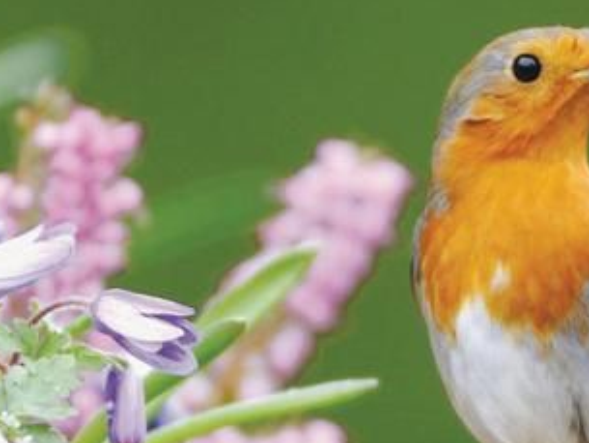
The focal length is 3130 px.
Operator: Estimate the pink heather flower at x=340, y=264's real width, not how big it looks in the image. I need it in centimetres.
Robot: 2.7 cm.
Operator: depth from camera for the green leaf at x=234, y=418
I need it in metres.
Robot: 0.614 m.
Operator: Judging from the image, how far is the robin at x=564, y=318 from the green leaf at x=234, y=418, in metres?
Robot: 0.098 m.
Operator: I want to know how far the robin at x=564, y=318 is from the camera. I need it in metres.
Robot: 0.685 m.
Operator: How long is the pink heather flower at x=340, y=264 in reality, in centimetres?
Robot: 7.5 cm.
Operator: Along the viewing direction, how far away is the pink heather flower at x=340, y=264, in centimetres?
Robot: 75.4 cm.
